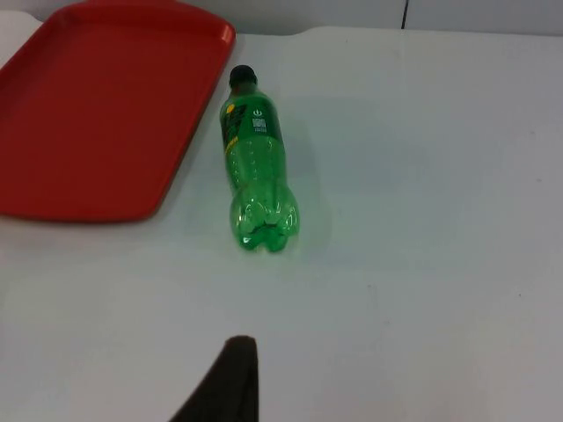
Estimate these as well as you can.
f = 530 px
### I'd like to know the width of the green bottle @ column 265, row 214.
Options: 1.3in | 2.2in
2.2in

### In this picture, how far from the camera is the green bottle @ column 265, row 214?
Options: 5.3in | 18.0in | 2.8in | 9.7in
18.0in

